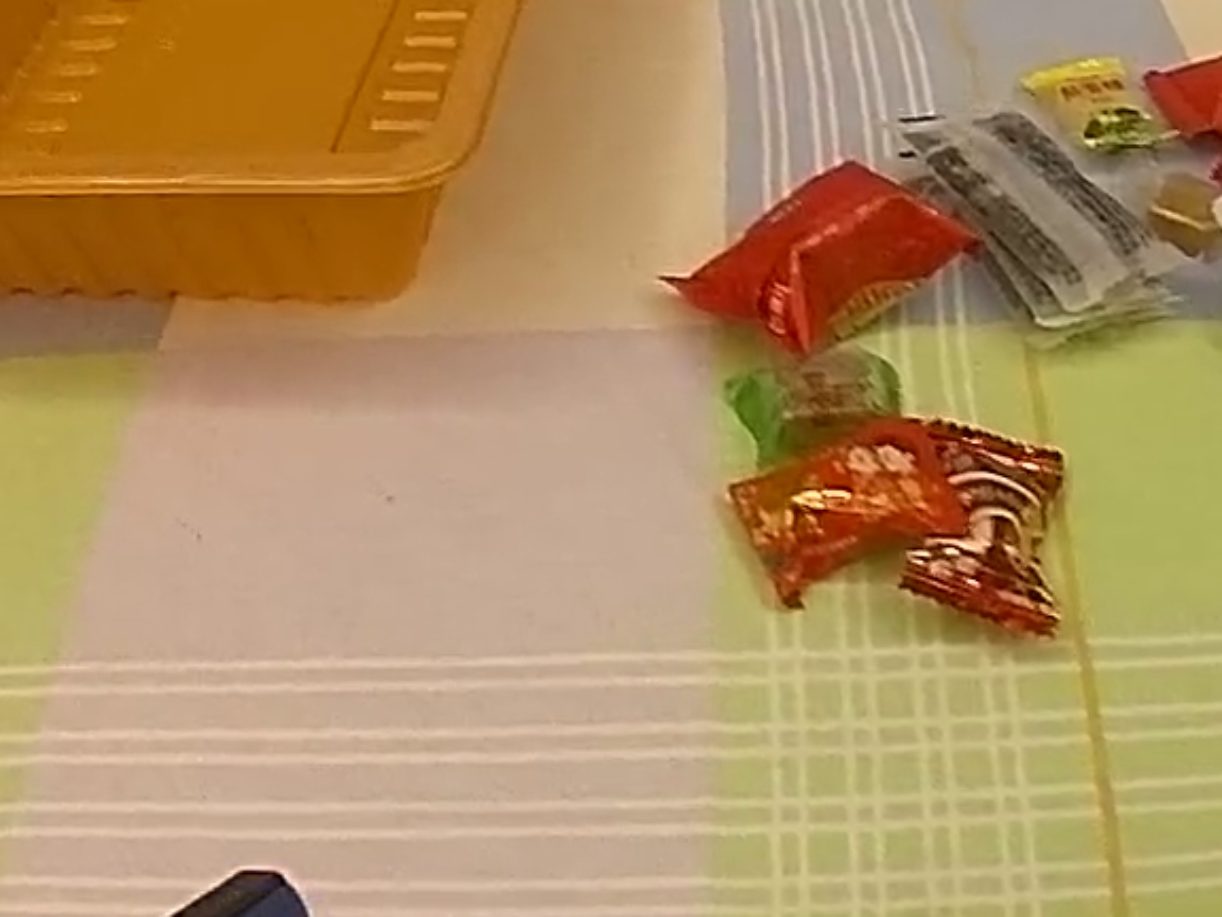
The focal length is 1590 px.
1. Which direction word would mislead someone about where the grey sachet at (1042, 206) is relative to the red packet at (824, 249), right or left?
Left
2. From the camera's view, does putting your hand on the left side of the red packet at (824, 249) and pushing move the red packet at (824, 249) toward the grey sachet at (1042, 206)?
Yes
